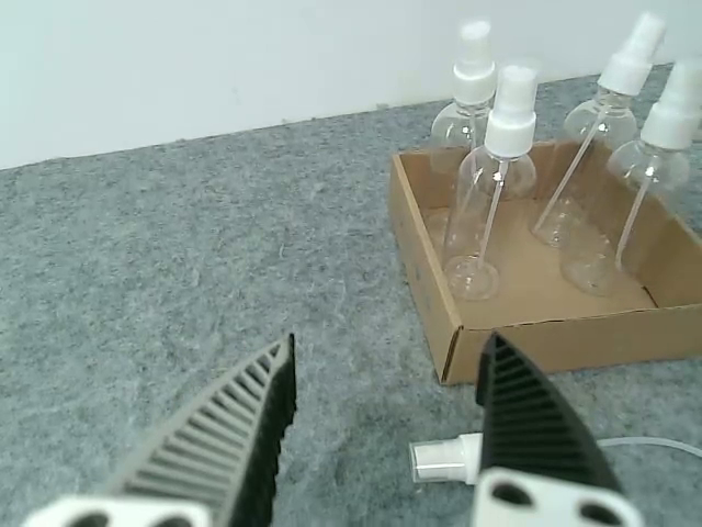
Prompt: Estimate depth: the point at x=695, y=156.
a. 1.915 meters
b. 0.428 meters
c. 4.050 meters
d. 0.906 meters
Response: b. 0.428 meters

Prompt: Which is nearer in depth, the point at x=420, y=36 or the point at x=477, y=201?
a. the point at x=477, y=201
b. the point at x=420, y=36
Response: a. the point at x=477, y=201

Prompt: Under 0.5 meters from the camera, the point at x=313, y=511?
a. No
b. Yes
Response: b. Yes

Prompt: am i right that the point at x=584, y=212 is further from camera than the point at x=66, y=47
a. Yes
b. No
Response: b. No

